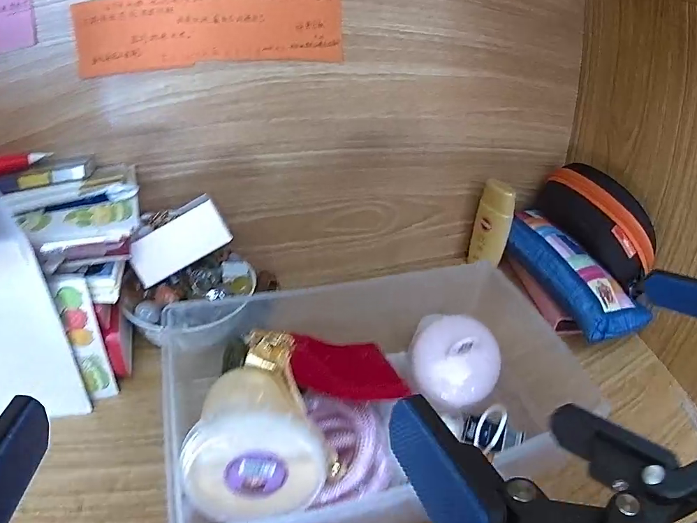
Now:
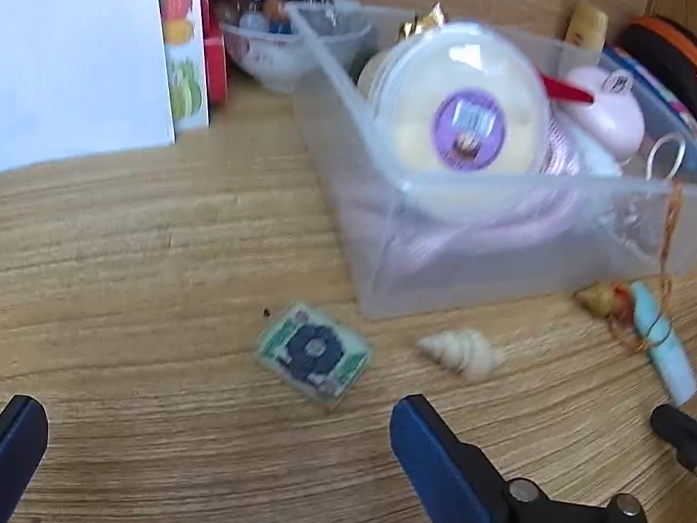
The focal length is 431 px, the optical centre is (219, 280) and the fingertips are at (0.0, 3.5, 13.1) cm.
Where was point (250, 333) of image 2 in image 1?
out of view
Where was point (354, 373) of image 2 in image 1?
out of view
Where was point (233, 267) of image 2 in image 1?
out of view
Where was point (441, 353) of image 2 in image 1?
out of view
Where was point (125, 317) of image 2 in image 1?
out of view
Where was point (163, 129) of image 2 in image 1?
[82, 403]
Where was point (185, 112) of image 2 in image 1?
[98, 387]
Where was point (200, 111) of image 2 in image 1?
[110, 386]
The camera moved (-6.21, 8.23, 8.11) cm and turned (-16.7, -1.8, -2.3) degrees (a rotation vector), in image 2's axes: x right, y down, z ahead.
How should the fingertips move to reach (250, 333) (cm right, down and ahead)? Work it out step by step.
Match in image 1: out of view, so can't triangulate
Estimated depth ≈ 16.0 cm
Right of the camera = (x - centre x) * depth / focal length = (250 - 219) * 16.0 / 431 = 1.2 cm
Down from the camera = (y - centre y) * depth / focal length = (333 - 280) * 16.0 / 431 = 2.0 cm
From the fingertips = (right, down, depth) - fingertips = (1.2, 2.0, 16.0) - (0.0, 3.5, 13.1) = (1.2, -1.5, 2.9) cm
Between the fingers? no
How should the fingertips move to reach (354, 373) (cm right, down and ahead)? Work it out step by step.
Match in image 1: out of view, so can't triangulate
Estimated depth ≈ 13.6 cm
Right of the camera ≈ 4.5 cm
Down from the camera ≈ 3.1 cm
From the fingertips = (right, down, depth) - fingertips = (4.5, 3.1, 13.6) - (0.0, 3.5, 13.1) = (4.5, -0.4, 0.5) cm
Between the fingers? maybe
